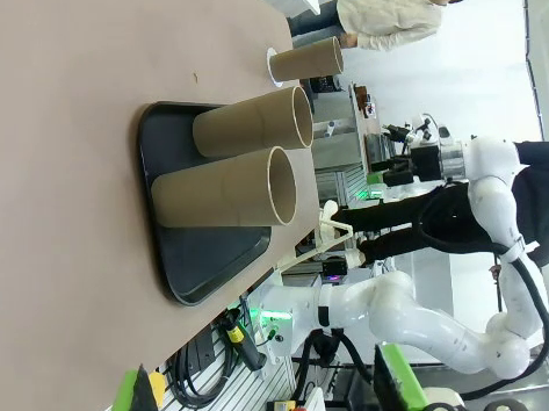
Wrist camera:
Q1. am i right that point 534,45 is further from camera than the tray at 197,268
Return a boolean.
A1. true

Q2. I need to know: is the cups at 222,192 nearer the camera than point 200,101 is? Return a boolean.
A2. true

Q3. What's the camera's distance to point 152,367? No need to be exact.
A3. Approximately 44cm.

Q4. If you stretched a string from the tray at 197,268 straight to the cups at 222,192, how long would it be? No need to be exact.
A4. That's roughly 18cm.

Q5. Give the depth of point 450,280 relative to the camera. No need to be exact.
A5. Its depth is about 265cm.

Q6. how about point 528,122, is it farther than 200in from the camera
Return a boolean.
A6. false

